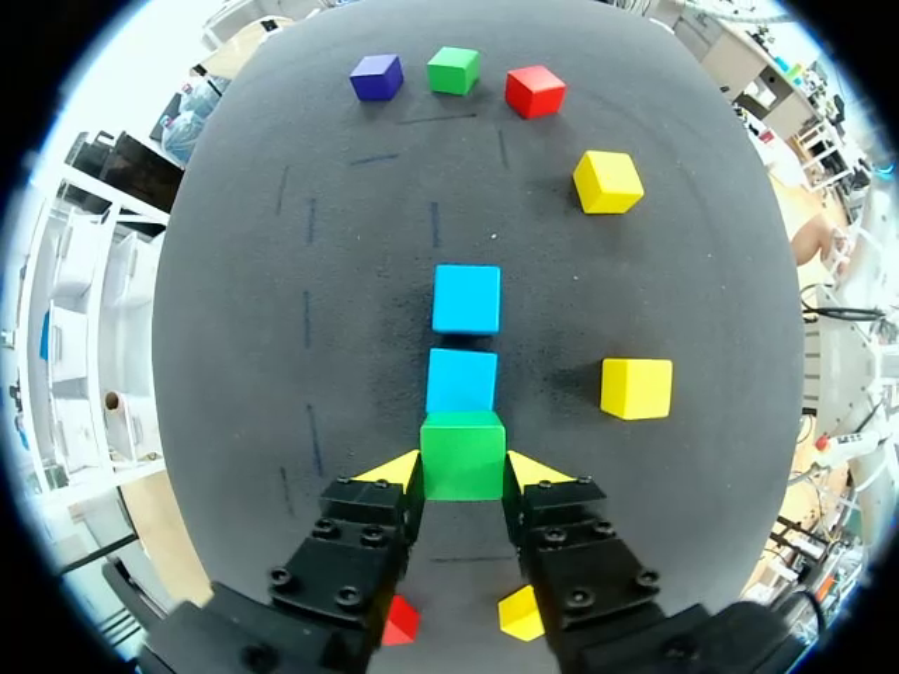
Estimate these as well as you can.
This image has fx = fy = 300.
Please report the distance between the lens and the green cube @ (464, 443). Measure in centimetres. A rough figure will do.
10 centimetres
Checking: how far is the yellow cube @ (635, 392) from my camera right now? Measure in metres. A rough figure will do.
0.13 metres
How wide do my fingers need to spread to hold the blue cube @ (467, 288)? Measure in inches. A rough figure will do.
1 inch
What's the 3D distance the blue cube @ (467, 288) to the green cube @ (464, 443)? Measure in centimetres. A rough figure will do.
7 centimetres
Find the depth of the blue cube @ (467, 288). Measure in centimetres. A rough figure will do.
13 centimetres
